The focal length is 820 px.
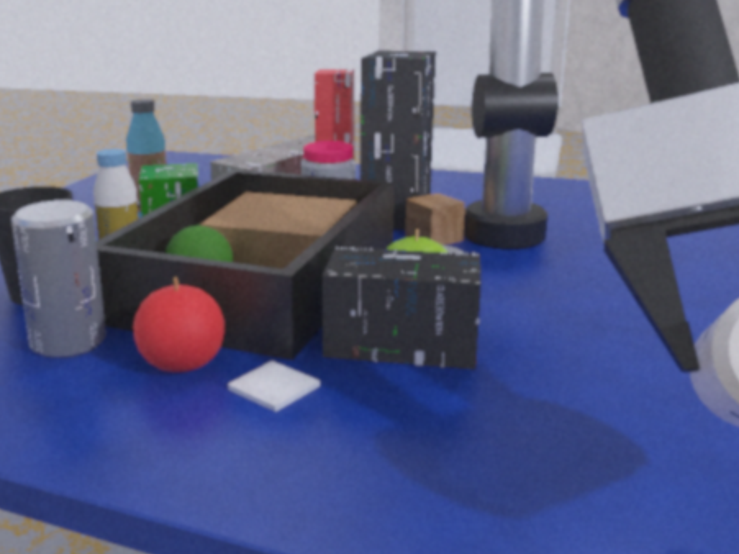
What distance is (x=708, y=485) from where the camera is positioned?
542 mm

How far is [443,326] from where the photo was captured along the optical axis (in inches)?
26.04

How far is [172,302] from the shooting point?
2.048 ft

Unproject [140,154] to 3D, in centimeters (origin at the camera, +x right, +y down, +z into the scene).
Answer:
(-28.1, -15.0, 97.7)

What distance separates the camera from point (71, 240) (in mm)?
634

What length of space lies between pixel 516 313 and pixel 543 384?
0.131 m

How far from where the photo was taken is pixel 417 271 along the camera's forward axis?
26.27 inches

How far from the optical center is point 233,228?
0.811 metres

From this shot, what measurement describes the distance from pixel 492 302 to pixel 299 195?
0.885 ft

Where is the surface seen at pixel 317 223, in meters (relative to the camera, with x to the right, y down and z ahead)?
(-0.053, -0.054, 0.823)

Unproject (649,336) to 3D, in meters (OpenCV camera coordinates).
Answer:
(0.234, 0.050, 0.738)

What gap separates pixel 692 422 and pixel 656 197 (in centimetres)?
22.9

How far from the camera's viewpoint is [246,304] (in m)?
0.672

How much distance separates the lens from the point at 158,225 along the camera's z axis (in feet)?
2.625

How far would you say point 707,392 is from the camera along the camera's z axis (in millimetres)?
454
